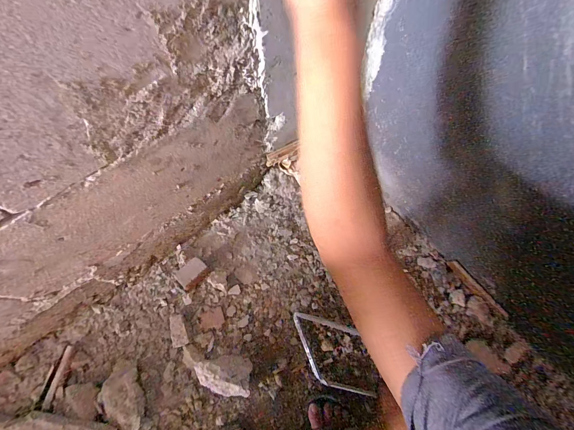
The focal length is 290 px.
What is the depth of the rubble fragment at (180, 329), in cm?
62.4
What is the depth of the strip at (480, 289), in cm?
62.2
